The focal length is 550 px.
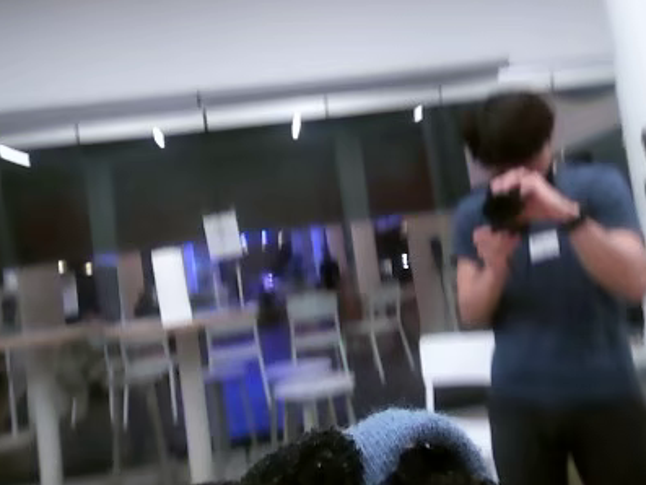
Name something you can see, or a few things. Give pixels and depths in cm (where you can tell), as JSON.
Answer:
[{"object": "person", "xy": [549, 292], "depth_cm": 129.1}, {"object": "T-shirt", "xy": [397, 441]}]

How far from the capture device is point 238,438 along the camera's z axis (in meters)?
3.23

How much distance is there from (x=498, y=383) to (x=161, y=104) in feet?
7.93

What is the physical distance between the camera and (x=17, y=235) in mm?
3143

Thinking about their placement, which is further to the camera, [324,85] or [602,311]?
[324,85]

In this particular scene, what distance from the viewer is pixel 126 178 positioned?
3.23 metres

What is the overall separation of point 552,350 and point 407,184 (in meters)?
2.36

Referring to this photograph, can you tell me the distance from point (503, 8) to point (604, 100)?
0.89 meters

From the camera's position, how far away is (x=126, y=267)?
10.681 ft

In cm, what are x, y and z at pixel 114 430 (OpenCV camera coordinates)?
(-121.5, 109.6, 323.8)

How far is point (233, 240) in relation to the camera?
10.976ft

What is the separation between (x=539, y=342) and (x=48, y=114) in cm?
274.2

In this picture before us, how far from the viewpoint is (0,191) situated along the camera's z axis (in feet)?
10.23

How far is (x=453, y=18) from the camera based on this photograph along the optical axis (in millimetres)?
3305

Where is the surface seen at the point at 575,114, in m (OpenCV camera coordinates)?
(1.600, -0.810, 3.525)

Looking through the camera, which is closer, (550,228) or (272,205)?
(550,228)

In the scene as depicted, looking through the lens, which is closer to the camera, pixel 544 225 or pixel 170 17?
pixel 544 225

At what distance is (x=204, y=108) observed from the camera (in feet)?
10.23
